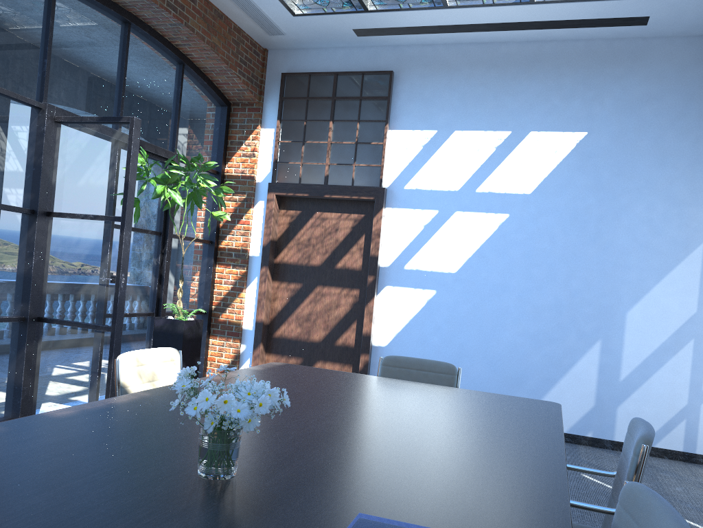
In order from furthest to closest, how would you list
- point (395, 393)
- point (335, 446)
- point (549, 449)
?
point (395, 393), point (549, 449), point (335, 446)

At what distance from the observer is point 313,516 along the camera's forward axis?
1.48 meters

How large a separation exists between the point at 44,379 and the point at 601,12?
5.69 metres

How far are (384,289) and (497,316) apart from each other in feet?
4.07

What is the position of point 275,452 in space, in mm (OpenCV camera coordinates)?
(-248, 534, 1989)

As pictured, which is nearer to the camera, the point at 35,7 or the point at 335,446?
the point at 335,446

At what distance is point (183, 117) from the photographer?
6500mm

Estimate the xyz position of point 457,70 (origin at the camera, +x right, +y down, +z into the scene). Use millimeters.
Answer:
(1124, -2305, 6447)

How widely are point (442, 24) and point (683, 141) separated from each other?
2.57 m

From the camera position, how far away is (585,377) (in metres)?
5.99

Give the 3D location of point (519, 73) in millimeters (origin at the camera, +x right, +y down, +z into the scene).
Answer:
(1723, -2205, 6246)

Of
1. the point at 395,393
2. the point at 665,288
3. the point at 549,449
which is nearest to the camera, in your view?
the point at 549,449

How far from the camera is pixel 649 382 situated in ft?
19.1

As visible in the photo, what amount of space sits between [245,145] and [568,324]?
4.13 meters

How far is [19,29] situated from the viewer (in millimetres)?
4492

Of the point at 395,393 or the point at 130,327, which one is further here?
the point at 130,327

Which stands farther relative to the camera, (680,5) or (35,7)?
(680,5)

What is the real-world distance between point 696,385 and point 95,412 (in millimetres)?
5416

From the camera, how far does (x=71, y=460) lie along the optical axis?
5.65 ft

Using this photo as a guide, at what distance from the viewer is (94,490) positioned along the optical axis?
1.51 metres

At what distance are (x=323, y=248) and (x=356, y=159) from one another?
1.07 meters

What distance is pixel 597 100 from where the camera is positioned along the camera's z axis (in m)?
6.01

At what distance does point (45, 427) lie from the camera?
79.7 inches
